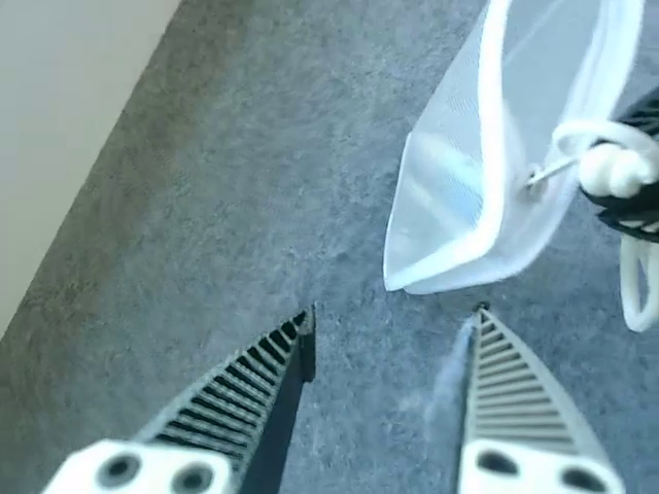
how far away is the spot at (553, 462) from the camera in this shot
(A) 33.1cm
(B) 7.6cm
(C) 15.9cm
B
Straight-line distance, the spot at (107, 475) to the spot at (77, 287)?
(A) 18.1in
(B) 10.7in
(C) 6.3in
A
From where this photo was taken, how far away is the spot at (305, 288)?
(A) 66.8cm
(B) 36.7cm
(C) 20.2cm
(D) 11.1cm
B
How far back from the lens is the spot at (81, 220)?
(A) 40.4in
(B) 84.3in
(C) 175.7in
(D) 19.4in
D
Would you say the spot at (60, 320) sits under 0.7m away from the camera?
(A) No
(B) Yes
B
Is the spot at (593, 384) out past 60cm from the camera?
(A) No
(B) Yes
A
